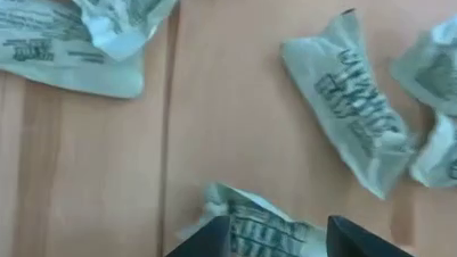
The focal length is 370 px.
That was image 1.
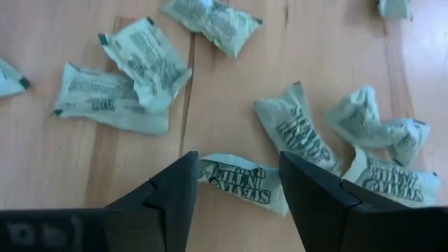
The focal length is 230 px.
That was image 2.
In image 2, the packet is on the left.
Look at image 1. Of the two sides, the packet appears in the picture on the right.
